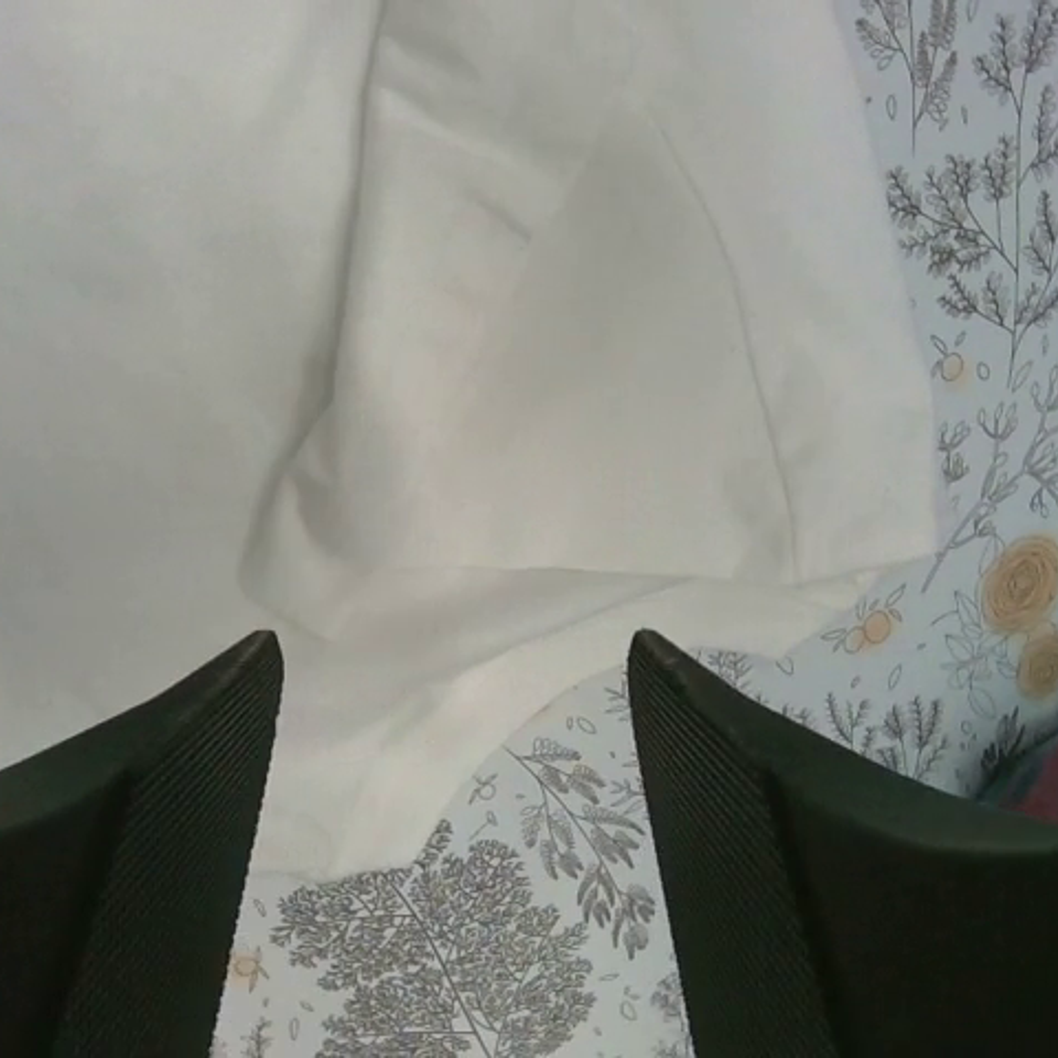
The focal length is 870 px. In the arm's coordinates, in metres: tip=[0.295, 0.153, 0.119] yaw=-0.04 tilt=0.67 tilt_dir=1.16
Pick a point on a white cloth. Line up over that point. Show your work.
White cloth: pixel (552, 258)
Where the gripper would land: (355, 513)
Error right in the picture ≈ 0.056 m
Error up in the picture ≈ 0.071 m
Picture right, in the arm's axes = (cos(yaw), sin(yaw)) = (cos(-0.04), sin(-0.04)) = (0.999, -0.040)
Picture up, in the arm's axes = (-sin(yaw), cos(yaw)) = (0.040, 0.999)
Move = error right × picture right + error up × picture up = 0.056 × (0.999, -0.040) + 0.071 × (0.040, 0.999) = (0.059, 0.069) m
New position = tip + move = (0.295, 0.153) + (0.059, 0.069) = (0.354, 0.222) m
Length of the move = √(0.059² + 0.069²) = 0.091 m
Lined up already (within 0.02 m)? 0.091 ≥ 0.02, so no
